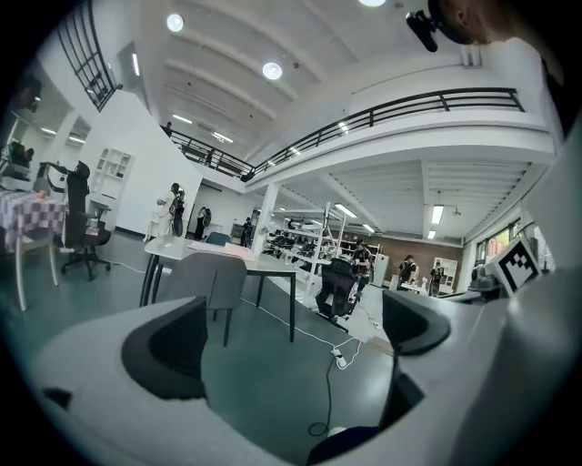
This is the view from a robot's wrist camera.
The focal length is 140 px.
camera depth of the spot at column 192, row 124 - 5.36 m
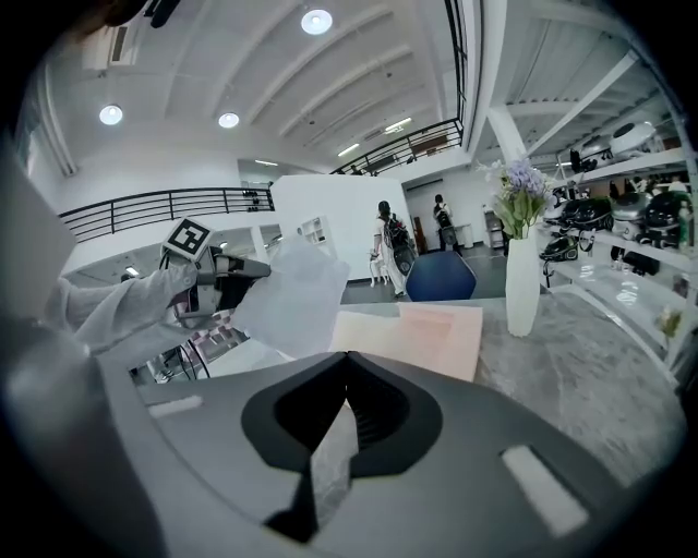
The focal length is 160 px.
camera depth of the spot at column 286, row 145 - 5.71 m
